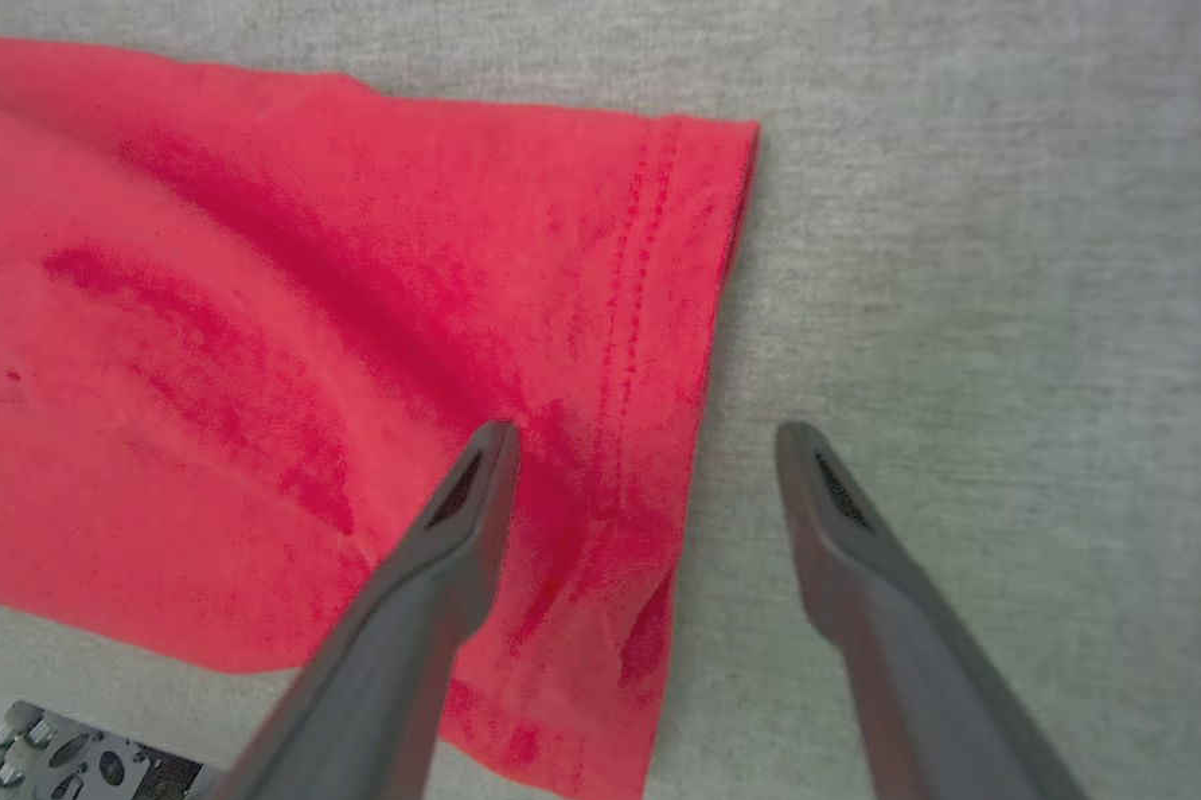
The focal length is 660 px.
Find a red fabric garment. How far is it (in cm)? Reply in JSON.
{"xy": [265, 272], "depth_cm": 13.6}
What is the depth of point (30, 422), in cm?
17.1
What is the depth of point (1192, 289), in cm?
10.4
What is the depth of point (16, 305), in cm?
15.6
